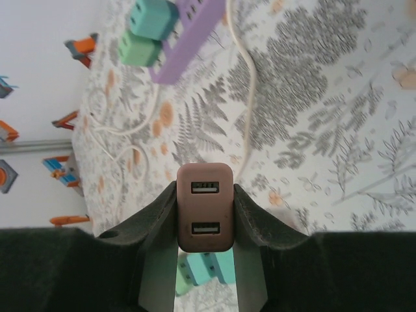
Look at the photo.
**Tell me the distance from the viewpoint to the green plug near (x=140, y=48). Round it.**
The depth is 32 cm.

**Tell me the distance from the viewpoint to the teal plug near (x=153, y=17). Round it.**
The depth is 28 cm.

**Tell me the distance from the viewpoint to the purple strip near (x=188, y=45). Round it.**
The depth is 31 cm.

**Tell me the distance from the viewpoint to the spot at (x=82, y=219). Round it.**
The depth is 92 cm.

